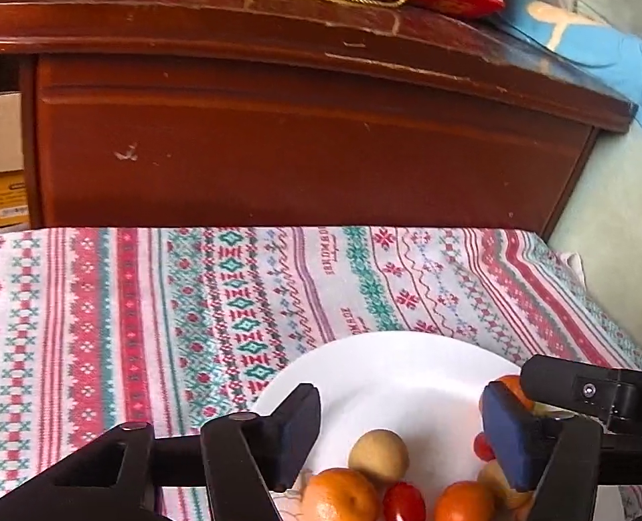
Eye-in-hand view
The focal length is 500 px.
the surface at column 320, row 158 ↔ the surface at column 429, row 447 distance: 20 cm.
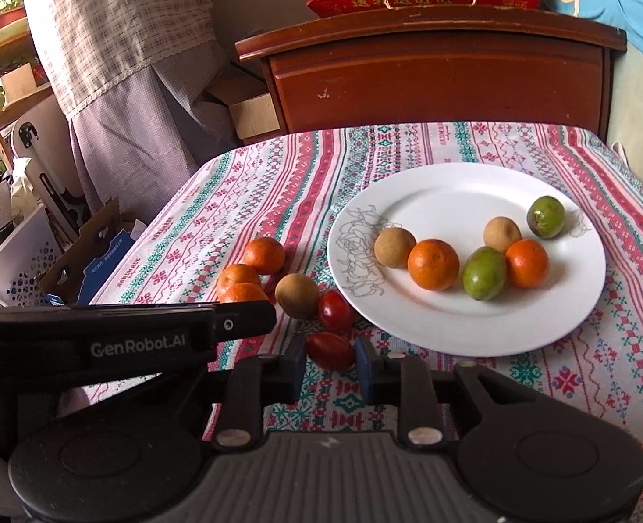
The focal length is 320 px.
the surface at column 353, row 127 ↔ the surface at column 525, row 304 distance: 30 cm.
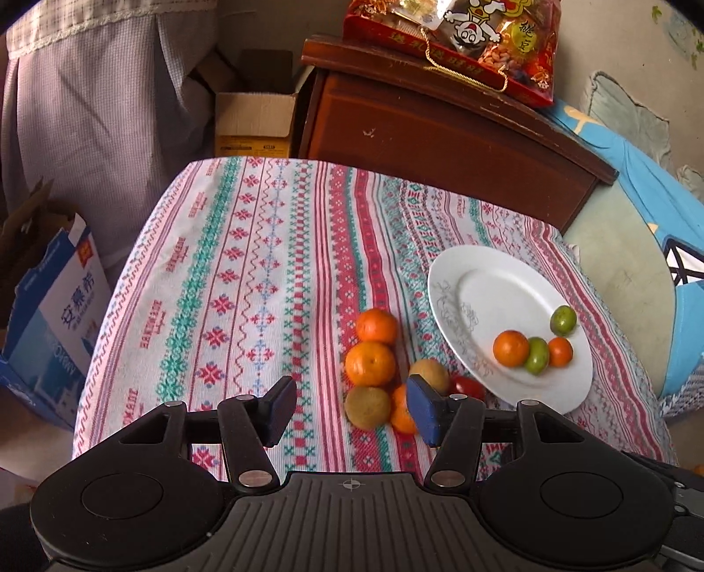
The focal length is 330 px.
the surface at column 241, row 79 ↔ the surface at column 620, row 175 distance: 78 cm.
